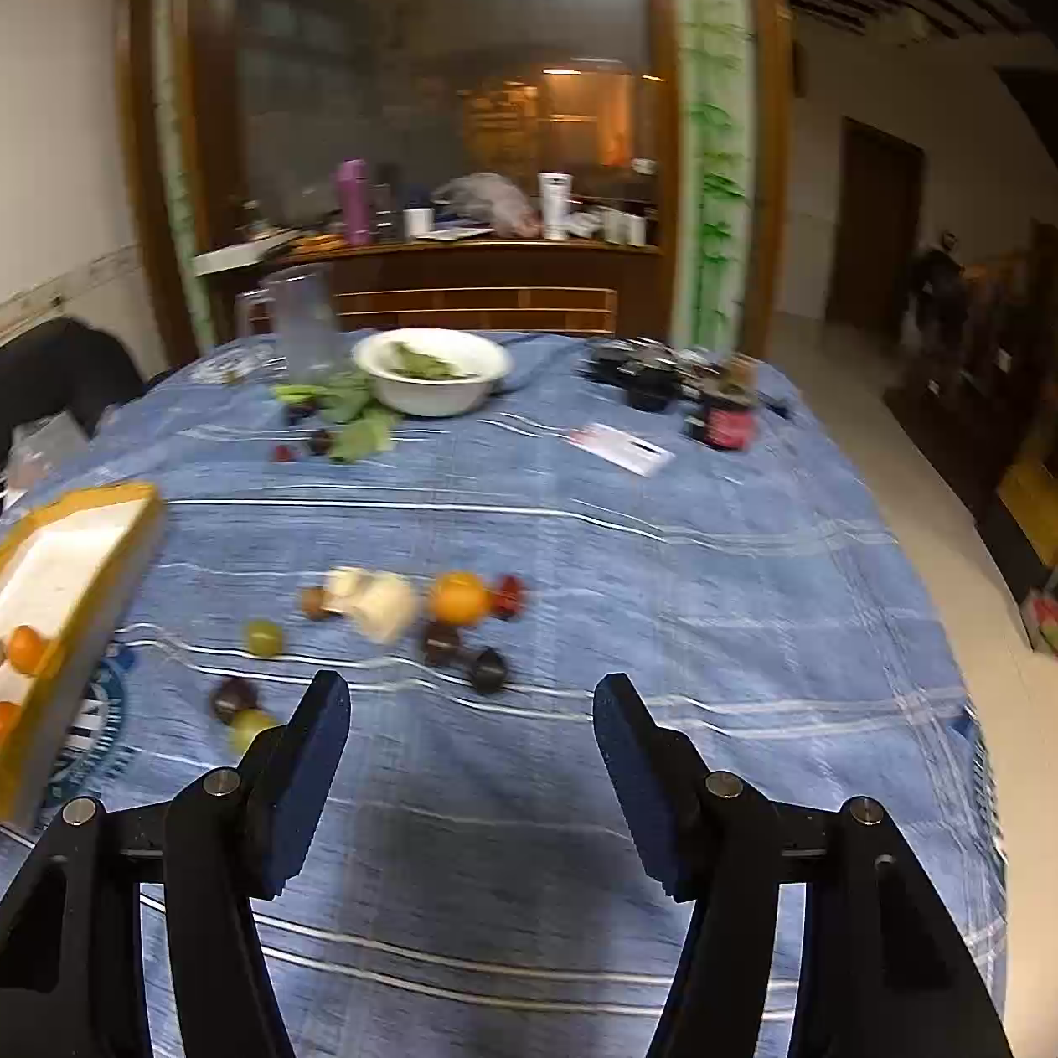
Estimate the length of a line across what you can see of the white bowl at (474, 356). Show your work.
Actual size ≈ 13.6 cm
Opposite edges: (365, 372), (508, 372)
Size in the image = 508 − 365 = 143 px
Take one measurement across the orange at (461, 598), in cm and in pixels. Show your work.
Actual size ≈ 3.3 cm
Opposite edges: (430, 598), (488, 598)
Size in the image = 488 − 430 = 58 px
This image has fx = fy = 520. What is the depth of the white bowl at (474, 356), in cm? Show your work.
Distance = focal length × actual size / size in the image = 520 × 13.6 / 143 = 49.5 cm
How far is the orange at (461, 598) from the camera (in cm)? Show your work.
Distance = focal length × actual size / size in the image = 520 × 3.3 / 58 = 29.6 cm
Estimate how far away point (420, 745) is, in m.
0.242
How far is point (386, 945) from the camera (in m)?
0.164
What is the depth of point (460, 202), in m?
1.060
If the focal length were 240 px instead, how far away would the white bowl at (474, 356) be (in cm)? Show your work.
Distance = focal length × actual size / size in the image = 240 × 13.6 / 143 = 22.8 cm
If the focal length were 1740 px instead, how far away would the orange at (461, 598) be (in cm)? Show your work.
Distance = focal length × actual size / size in the image = 1740 × 3.3 / 58 = 99.0 cm
